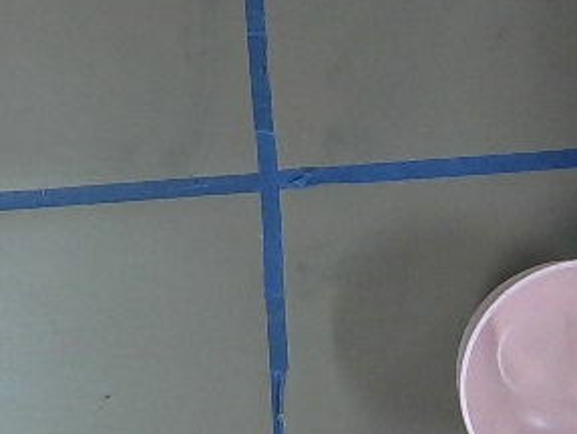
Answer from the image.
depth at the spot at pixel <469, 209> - 499 mm.
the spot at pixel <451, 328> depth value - 507 mm.
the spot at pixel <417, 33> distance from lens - 486 mm.
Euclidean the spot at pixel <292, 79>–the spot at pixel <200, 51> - 50 mm.
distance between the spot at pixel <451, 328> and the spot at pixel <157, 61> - 209 mm.
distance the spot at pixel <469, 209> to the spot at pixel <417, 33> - 96 mm.
